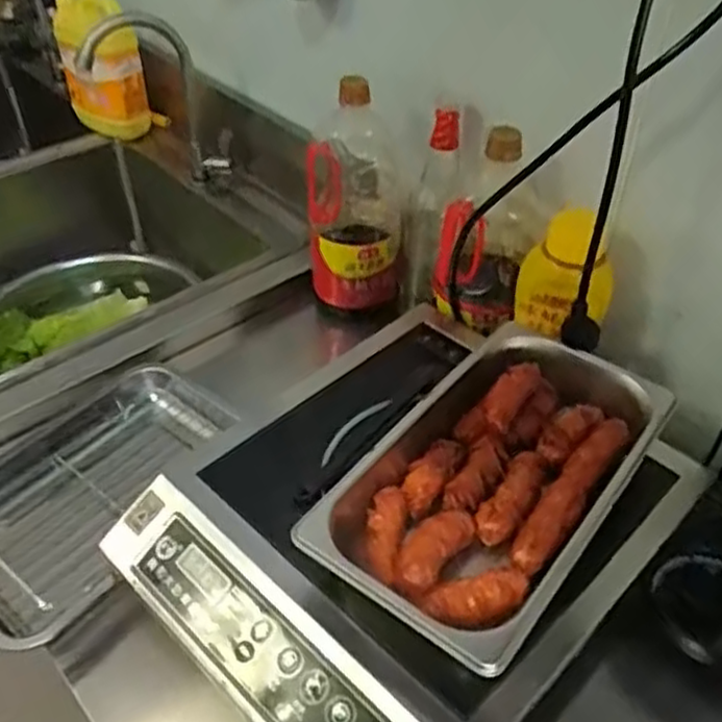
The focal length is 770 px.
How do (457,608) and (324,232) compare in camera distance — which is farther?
(324,232)

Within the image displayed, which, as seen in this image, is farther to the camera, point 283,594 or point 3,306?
point 3,306

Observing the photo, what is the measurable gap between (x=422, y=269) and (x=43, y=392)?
0.476 m

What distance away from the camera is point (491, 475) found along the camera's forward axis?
64.9 centimetres

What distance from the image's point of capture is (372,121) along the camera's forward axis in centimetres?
87.2

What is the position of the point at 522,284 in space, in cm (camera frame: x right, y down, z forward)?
(16.5, -7.8, 78.1)

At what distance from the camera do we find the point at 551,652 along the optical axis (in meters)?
0.554

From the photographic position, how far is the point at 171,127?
4.598ft

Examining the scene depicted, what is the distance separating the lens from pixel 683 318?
77.6 centimetres

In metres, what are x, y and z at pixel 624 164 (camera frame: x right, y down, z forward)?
(0.255, -0.190, 0.737)

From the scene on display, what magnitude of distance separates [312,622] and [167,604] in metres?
0.127

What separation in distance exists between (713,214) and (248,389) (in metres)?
0.577

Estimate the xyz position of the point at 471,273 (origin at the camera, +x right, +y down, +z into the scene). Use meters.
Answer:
(0.119, -0.094, 0.823)

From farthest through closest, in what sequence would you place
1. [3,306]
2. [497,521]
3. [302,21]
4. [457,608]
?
[3,306] → [302,21] → [497,521] → [457,608]

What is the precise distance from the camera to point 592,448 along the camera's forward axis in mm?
670

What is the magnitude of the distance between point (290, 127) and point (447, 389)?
25.28 inches

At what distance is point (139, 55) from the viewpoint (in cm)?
132.6

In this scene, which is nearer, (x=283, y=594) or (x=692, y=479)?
(x=283, y=594)

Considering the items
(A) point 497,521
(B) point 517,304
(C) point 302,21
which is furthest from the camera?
(C) point 302,21

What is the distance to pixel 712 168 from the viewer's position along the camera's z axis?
685 mm

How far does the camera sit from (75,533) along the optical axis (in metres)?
0.776

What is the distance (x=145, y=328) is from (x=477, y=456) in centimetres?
48.4

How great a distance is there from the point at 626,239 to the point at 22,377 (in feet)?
2.212
